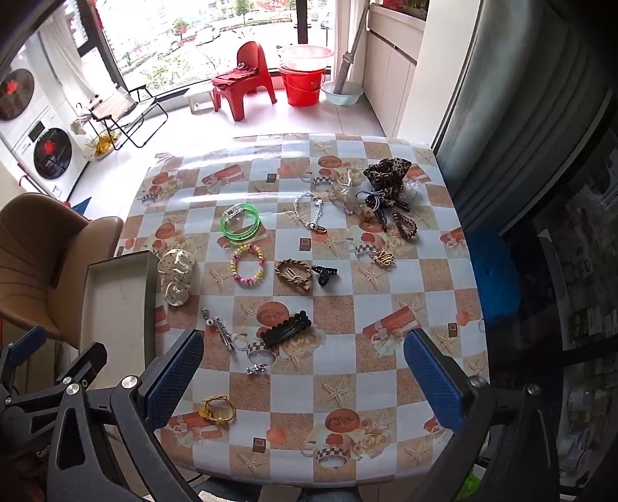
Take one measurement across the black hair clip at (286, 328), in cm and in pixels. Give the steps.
Physical size ≈ 7.9 cm
Edge pixels: (263, 342), (307, 317)
Size in pixels = √((307 − 263)² + (342 − 317)²) = 51 px
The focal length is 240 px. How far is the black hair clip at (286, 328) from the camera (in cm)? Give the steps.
Distance = focal length × physical size / size in pixels = 240 × 7.9 / 51 = 37.2 cm
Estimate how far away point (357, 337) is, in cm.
35.5
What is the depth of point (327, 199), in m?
0.462
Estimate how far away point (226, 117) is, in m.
1.517
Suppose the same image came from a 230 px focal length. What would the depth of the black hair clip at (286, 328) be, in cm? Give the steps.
Distance = focal length × physical size / size in pixels = 230 × 7.9 / 51 = 35.6 cm
